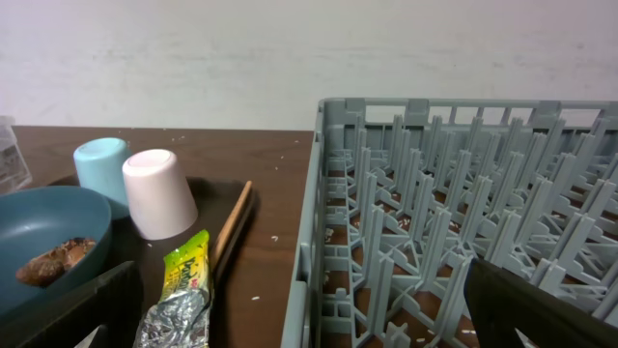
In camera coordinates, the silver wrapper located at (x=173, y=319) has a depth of 24 centimetres.
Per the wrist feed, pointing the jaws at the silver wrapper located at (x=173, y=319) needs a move down.
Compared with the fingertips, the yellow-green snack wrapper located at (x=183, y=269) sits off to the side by 11 centimetres left.
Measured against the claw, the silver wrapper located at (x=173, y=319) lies left.
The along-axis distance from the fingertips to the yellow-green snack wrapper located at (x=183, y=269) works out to 15 centimetres.
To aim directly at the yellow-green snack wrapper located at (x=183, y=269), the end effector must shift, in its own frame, down.
